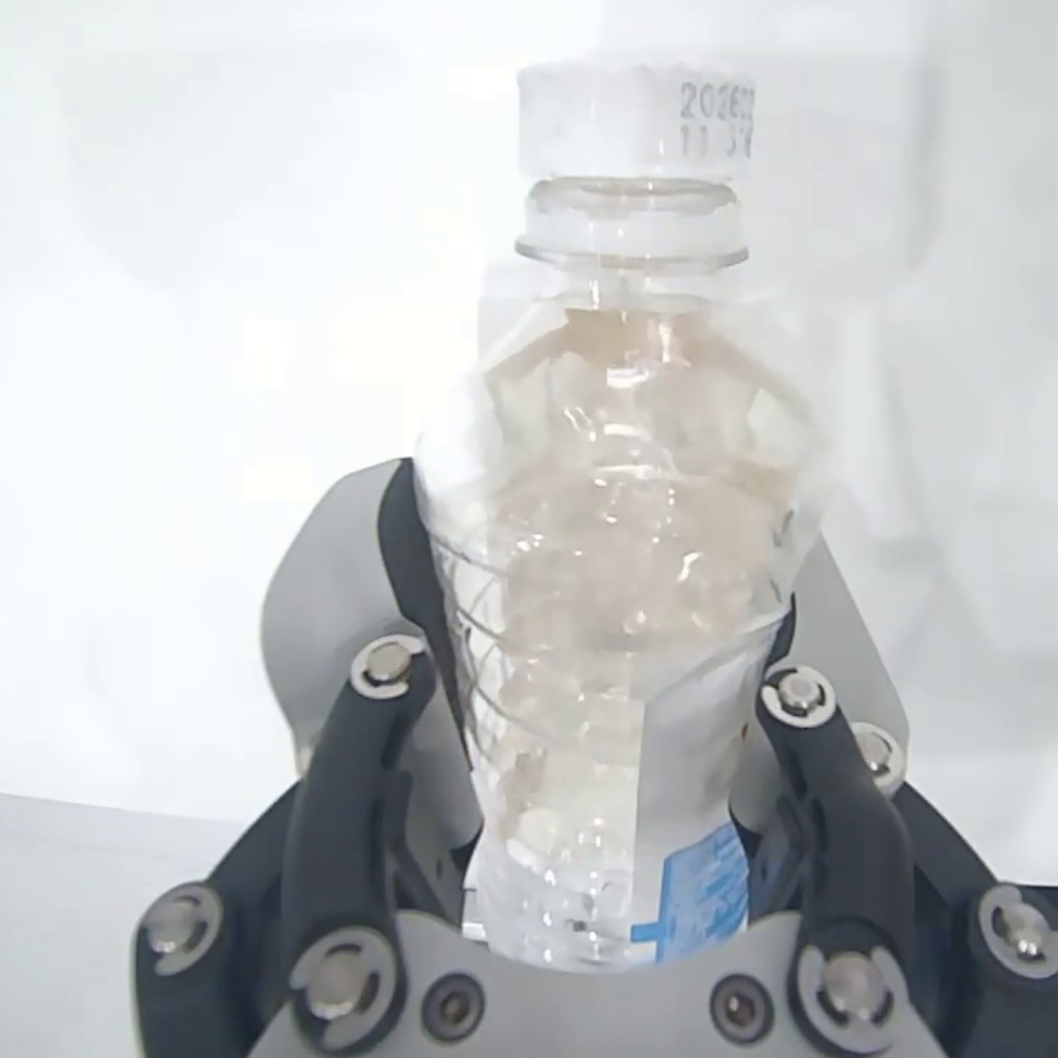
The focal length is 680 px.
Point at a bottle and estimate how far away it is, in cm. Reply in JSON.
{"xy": [613, 484], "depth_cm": 8.9}
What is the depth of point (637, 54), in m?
0.120
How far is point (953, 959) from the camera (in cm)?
6.9
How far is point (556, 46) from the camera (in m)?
0.121
